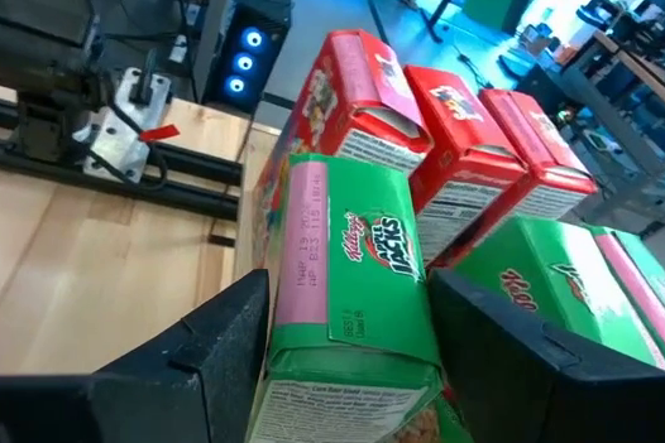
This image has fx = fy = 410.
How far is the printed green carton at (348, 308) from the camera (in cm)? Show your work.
Actual size ≈ 3.6 cm
Opposite edges: (277, 300), (429, 317)
Size in the image = √((429 − 277)² + (317 − 300)²) = 153 px
Distance from the camera = focal length × actual size ÷ size in the image = 410 × 3.6 ÷ 153 = 9.6 cm
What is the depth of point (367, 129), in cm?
16.1
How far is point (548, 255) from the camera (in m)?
0.149
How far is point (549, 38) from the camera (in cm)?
397.9
